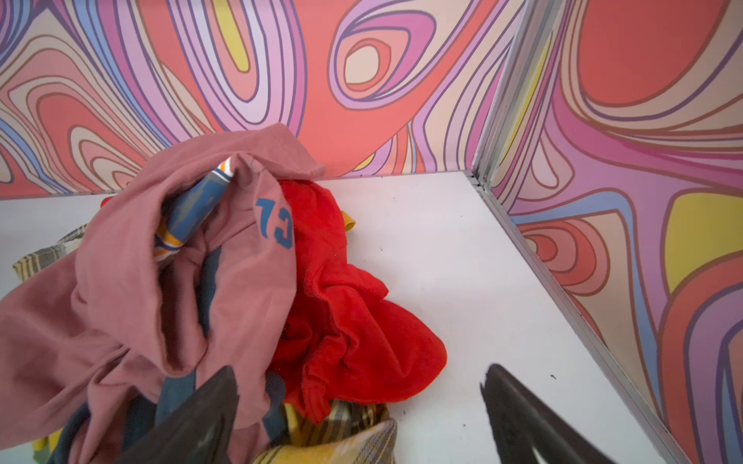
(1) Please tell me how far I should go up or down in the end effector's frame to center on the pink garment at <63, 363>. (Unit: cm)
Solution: 8.4 centimeters down
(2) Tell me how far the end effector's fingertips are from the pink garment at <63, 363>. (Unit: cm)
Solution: 24.7 centimeters
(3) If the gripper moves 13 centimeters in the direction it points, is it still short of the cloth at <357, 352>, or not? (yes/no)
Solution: no
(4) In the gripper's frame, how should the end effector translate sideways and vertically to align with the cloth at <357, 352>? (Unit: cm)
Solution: 0.2 centimeters right / 10.6 centimeters down
